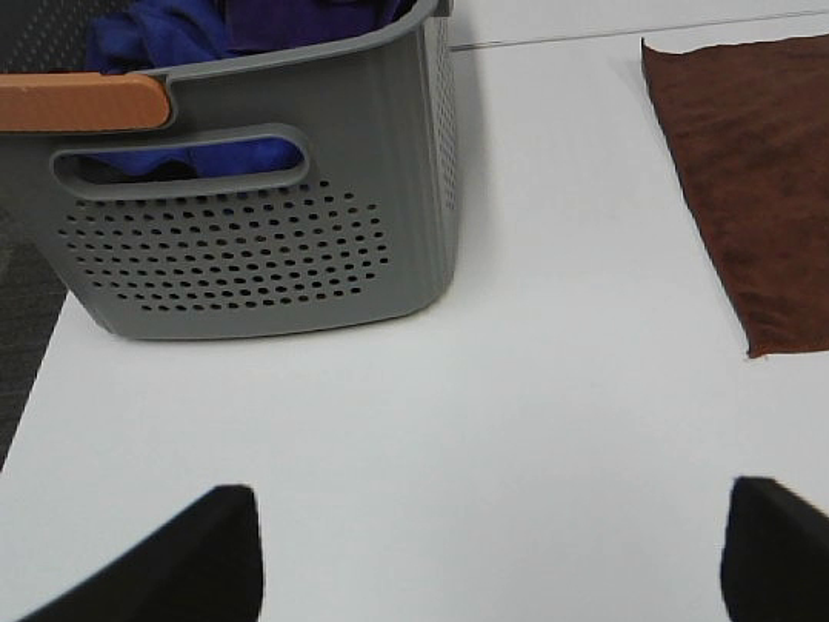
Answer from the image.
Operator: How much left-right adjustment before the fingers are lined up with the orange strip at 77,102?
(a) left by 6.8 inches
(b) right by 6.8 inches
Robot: (a)
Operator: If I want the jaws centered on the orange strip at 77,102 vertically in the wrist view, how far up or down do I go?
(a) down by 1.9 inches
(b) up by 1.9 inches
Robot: (b)
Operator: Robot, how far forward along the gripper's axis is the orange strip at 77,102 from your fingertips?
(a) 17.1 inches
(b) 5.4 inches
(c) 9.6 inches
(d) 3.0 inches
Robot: (c)
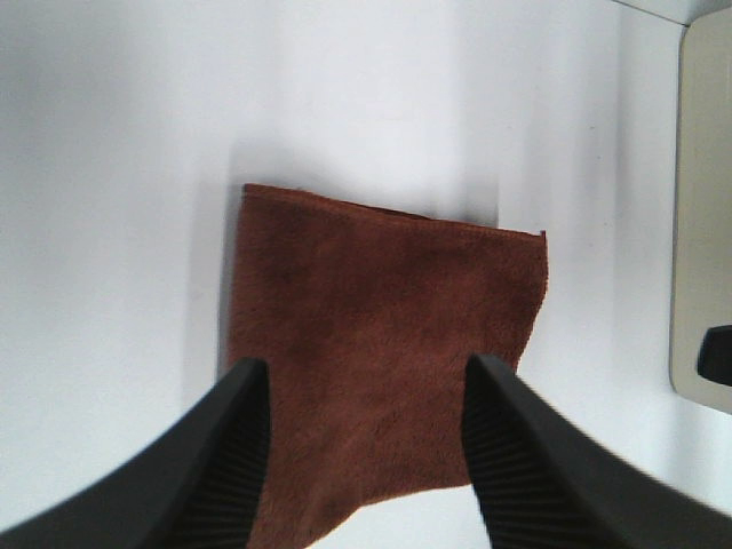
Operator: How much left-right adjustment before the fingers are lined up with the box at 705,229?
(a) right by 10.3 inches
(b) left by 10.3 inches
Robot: (a)
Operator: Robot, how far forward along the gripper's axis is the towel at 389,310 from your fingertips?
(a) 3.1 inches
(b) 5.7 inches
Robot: (b)
